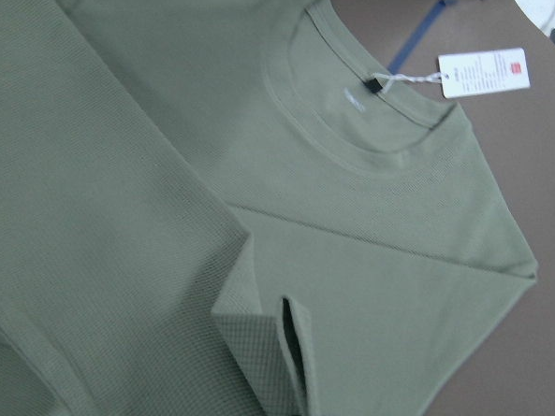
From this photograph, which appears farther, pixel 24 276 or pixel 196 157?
pixel 196 157

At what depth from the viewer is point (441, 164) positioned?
1.295 feet

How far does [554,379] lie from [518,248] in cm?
12.9

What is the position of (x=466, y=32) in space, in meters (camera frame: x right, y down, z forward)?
(0.180, -0.167, 0.412)

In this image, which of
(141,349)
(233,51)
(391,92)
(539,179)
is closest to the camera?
(141,349)

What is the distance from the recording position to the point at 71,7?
0.33 metres

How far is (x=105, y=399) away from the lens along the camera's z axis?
0.753 feet

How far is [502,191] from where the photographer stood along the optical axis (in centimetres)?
40.9

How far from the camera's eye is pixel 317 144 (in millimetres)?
367

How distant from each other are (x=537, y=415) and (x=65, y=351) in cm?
40.9

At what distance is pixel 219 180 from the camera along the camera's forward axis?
345 millimetres

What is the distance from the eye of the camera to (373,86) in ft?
1.26

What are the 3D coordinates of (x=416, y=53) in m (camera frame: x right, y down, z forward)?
(0.127, -0.141, 0.398)

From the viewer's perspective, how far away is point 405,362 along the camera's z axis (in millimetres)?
368

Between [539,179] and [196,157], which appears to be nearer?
[196,157]

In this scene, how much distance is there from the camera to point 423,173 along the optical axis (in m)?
0.39

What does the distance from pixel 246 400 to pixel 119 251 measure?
5.06 inches

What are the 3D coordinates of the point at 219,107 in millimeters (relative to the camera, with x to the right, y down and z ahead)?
(-47, -81, 351)

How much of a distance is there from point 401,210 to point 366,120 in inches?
3.35

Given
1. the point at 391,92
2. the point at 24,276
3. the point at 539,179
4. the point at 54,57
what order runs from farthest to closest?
the point at 539,179 → the point at 391,92 → the point at 54,57 → the point at 24,276

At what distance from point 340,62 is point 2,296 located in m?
0.30

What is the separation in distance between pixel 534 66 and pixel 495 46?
4.8 cm

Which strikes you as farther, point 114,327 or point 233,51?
point 233,51
